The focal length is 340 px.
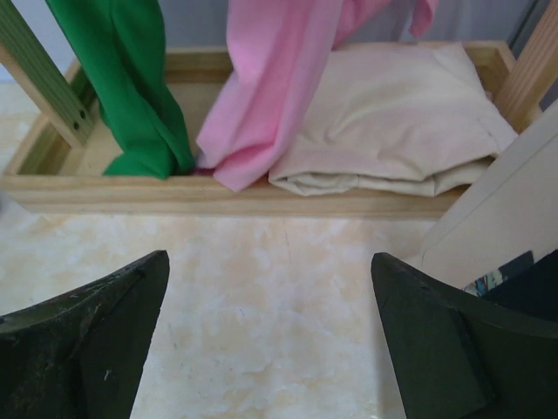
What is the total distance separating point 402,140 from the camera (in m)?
0.310

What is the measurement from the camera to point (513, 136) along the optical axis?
289 millimetres

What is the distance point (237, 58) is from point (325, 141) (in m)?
0.161

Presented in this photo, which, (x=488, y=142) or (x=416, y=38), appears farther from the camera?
(x=416, y=38)

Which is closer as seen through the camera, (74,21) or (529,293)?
(529,293)

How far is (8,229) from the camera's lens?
381 mm

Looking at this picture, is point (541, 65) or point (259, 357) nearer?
point (259, 357)

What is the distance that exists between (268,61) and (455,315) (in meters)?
0.165

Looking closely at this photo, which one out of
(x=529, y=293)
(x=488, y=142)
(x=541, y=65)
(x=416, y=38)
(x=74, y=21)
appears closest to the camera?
(x=529, y=293)

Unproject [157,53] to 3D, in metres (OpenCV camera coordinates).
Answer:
(-0.089, -0.116, 0.247)

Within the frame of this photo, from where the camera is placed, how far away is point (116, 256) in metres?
0.355

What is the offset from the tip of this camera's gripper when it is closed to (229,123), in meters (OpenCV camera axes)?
(-0.029, -0.080, 0.081)

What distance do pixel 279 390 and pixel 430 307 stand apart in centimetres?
22.1

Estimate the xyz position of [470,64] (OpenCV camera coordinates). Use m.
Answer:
(0.215, -0.166, 0.379)

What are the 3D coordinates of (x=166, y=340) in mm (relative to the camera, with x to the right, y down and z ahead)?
(-101, 115, 305)

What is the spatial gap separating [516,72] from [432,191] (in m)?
0.176

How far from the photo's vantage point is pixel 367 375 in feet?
0.921

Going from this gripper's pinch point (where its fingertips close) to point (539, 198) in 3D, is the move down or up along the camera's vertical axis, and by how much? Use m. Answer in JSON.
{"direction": "up", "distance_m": 0.027}

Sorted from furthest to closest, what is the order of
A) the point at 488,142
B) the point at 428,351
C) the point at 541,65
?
the point at 541,65 > the point at 488,142 > the point at 428,351

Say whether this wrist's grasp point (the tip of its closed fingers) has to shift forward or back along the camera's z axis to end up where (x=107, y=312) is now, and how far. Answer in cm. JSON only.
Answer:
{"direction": "back", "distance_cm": 5.2}

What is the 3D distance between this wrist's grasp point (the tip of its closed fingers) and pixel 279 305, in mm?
181

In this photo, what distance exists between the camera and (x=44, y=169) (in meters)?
0.394

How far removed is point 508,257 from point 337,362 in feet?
0.532

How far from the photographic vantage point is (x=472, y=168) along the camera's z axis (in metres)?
0.279

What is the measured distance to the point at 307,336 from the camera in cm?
30.1

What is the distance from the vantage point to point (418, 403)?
0.105m

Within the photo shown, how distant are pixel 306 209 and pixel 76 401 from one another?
28.5 cm
